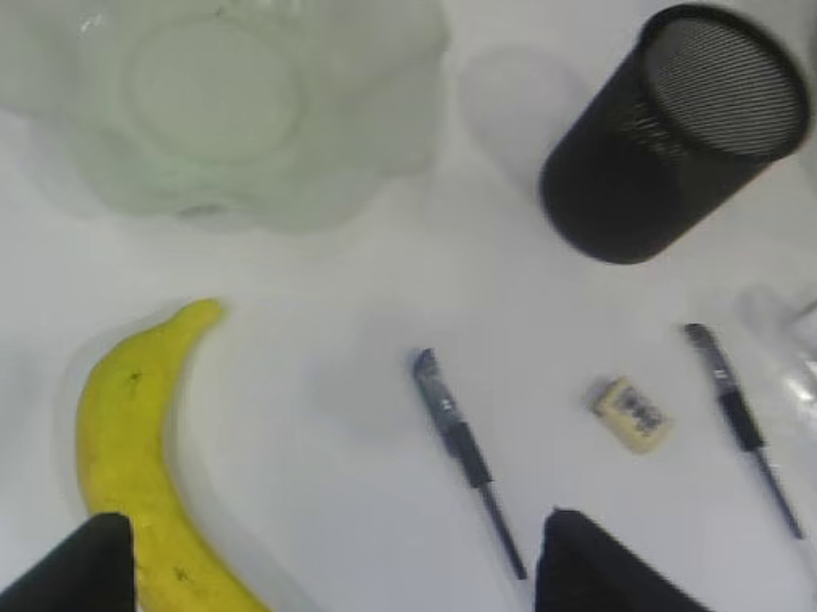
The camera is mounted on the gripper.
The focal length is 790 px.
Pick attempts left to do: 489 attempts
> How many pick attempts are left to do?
There are 489 attempts left.
> Where along the depth axis is the pale green plate at <208, 105>, counting from the camera (centimetres)? Answer in JSON.
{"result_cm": 40.5}
> Let me know the length of the object at <632, 416>. (Unit: centimetres) Answer in JSON.
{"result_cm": 3.6}
> So which is further, the banana at <202, 580> or the object at <632, 416>? Answer in JSON.
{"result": "object at <632, 416>"}
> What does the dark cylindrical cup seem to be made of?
Black metal mesh
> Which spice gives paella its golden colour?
Saffron
> Taking depth into account, what's the distance between the banana at <202, 580> and the object at <632, 416> (centimetres)? Answer in JSON.
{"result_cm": 22.1}
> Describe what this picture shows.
A white surface holds a banana, a pale green wavy-edged dish, a black mesh cup, two slim dark tools and a small cream block, with dark gripper fingers at the bottom edge.
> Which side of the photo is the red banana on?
The banana is yellow, not red, and it's on the left.
